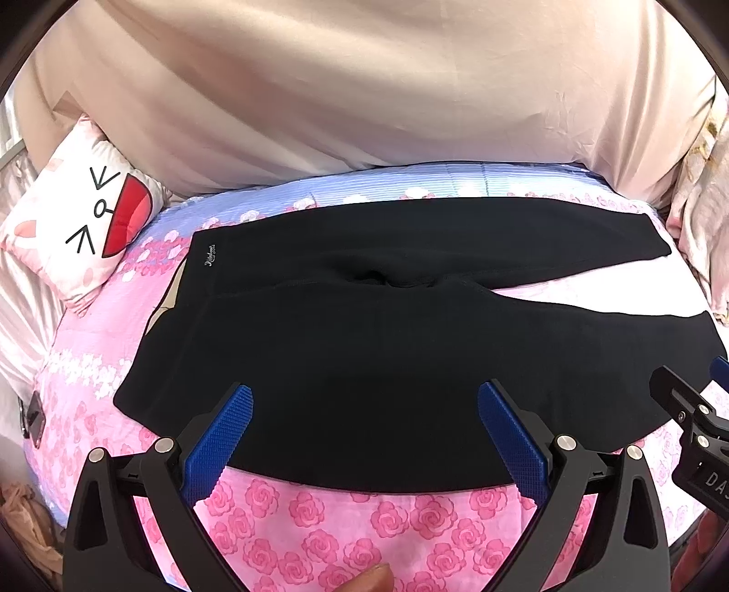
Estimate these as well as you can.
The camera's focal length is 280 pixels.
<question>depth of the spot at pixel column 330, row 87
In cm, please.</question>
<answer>Around 31.9 cm.</answer>
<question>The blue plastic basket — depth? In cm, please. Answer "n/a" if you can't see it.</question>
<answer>n/a</answer>
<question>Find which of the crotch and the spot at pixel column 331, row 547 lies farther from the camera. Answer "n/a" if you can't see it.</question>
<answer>The crotch.</answer>
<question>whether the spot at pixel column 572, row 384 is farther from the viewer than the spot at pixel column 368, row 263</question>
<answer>No.</answer>
